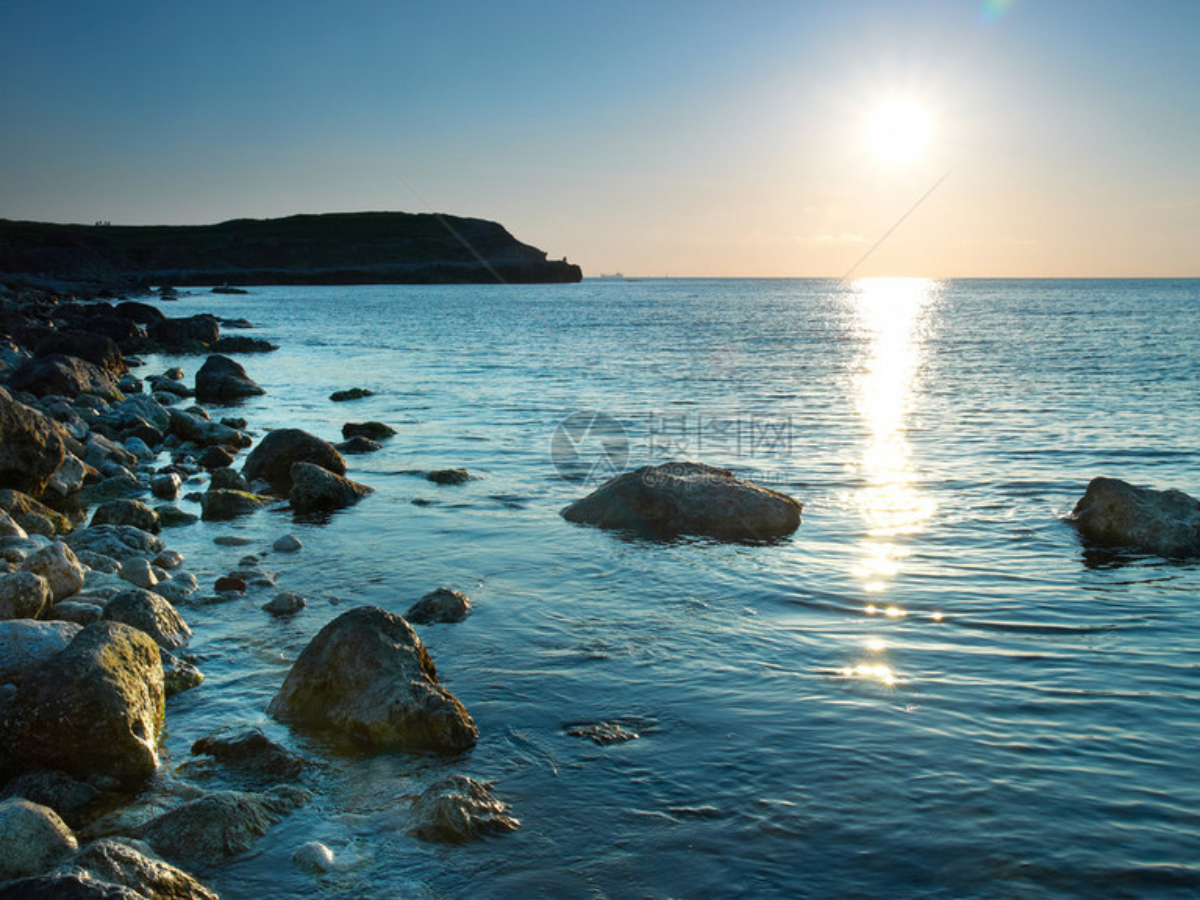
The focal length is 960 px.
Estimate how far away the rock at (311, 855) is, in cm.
528.5
